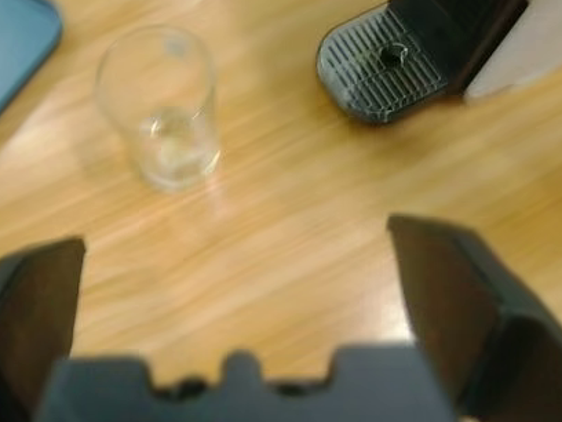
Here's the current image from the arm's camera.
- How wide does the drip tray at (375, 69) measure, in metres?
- around 0.076 m
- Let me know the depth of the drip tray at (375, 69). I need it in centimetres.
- around 30.0 cm
